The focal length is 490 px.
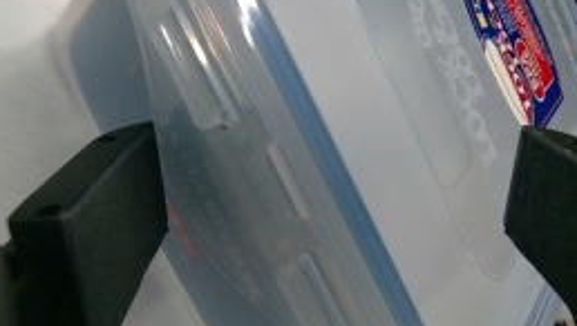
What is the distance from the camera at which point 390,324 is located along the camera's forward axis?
7.9 centimetres

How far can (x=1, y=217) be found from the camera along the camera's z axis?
0.344 ft

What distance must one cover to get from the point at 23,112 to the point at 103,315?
0.213 feet

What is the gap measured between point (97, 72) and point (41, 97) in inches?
0.63

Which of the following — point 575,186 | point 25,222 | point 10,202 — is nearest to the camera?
point 25,222

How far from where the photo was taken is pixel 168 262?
0.125 m

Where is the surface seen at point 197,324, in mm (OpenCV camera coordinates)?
(-24, 43, 129)

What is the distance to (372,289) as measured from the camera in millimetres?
78

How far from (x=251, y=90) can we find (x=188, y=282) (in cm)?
6.5

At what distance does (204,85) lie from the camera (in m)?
0.076

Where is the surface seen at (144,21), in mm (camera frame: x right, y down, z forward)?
(-23, -23, 78)

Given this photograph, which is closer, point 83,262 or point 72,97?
point 83,262

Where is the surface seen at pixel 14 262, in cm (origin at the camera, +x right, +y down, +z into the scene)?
(-3.5, 1.3, 6.3)

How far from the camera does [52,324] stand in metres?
0.066

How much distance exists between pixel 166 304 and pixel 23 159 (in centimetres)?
4.9

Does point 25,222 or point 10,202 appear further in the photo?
point 10,202

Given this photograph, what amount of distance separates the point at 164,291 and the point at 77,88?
0.055 metres

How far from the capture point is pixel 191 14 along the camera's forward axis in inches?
2.90

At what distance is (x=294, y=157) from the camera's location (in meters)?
0.075

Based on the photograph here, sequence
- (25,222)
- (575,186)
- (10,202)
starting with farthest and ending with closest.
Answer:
(10,202)
(575,186)
(25,222)

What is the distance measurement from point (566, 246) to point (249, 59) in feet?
0.213

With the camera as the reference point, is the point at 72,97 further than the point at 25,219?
Yes

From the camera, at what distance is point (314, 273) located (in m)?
0.080
